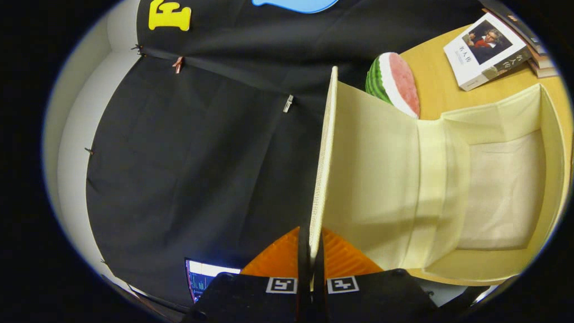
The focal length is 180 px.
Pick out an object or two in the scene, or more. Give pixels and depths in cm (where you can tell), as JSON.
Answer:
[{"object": "wooden table", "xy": [436, 85], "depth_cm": 36.0}, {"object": "cream storage box", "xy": [486, 191]}, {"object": "watermelon slice", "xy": [397, 82], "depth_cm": 38.3}]

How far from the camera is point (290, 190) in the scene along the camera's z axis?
957mm

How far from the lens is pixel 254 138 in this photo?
94.6 cm

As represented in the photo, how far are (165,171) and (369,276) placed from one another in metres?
0.96

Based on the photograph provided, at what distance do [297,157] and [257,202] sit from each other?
345 millimetres

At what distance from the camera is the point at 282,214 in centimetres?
92.0

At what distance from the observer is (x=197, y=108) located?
86.7 centimetres

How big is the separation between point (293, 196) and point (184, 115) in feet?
2.50

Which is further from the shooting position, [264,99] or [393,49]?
[264,99]

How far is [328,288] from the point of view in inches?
2.44

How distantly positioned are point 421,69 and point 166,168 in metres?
1.18

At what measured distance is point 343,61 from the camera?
70.5 centimetres

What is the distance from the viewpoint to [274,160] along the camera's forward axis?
37.71 inches

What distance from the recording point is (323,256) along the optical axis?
0.10 metres

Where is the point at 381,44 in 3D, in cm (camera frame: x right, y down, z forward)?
(36.7, -55.3, 52.7)

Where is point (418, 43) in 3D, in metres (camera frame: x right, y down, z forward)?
(0.499, -0.540, 0.433)

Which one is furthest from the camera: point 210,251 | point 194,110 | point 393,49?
point 194,110

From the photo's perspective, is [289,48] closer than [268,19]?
No
